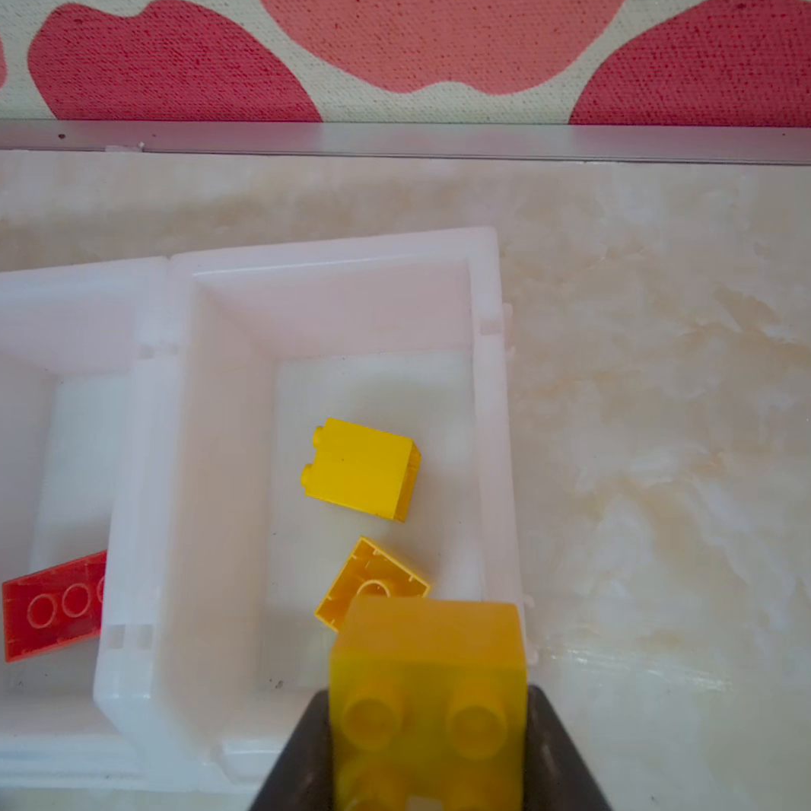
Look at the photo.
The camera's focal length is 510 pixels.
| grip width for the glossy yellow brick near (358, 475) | 4 cm |
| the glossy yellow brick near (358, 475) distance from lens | 21 cm |
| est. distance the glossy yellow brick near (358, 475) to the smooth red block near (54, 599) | 14 cm |
